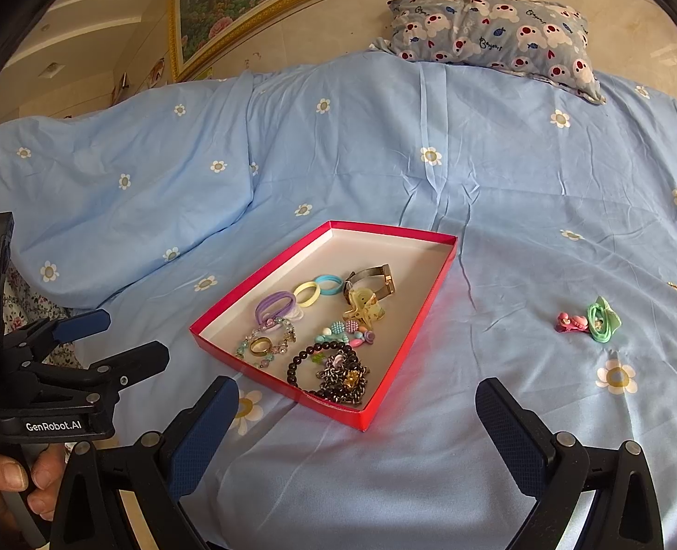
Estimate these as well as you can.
From where this photo was taken, how far away is point column 492, row 320? Reply in plain English.
250mm or so.
From the camera, how far is the pink clip at pixel column 570, row 322? Reply in plain English.
About 209mm.
Calculate the distance from the shallow red box at pixel column 408, row 340 to the metal watch at pixel column 373, row 280. Reply in plain English.
Somewhere around 130mm.
